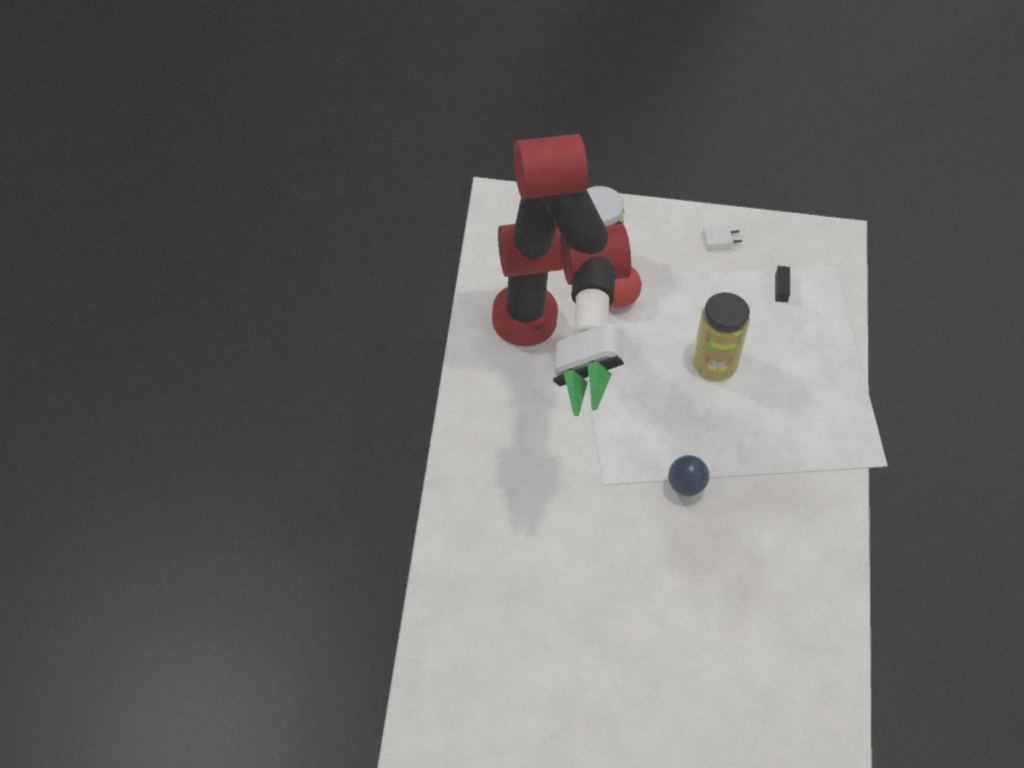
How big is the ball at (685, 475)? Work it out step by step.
Actual span ≈ 5.5 cm
Edges: (668, 475), (709, 475)
Span in pixels = 709 - 668 = 41 px
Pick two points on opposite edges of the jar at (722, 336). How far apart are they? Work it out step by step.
Actual span ≈ 6.5 cm
Edges: (698, 330), (743, 341)
Span in pixels = sqrt((743 - 698)^2 + (341 - 330)^2) = 46 px
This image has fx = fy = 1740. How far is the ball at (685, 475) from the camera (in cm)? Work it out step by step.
Depth = focal length * actual span / span in pixels = 1740 * 5.5 / 41 = 233.4 cm
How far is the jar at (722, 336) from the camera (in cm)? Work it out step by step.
Depth = focal length * actual span / span in pixels = 1740 * 6.5 / 46 = 245.9 cm
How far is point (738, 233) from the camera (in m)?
2.67
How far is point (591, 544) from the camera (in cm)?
235.0
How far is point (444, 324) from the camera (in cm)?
335.6
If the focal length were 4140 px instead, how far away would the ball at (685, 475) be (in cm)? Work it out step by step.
Depth = focal length * actual span / span in pixels = 4140 * 5.5 / 41 = 555.4 cm
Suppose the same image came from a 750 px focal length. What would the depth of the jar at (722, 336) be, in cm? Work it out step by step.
Depth = focal length * actual span / span in pixels = 750 * 6.5 / 46 = 106.0 cm
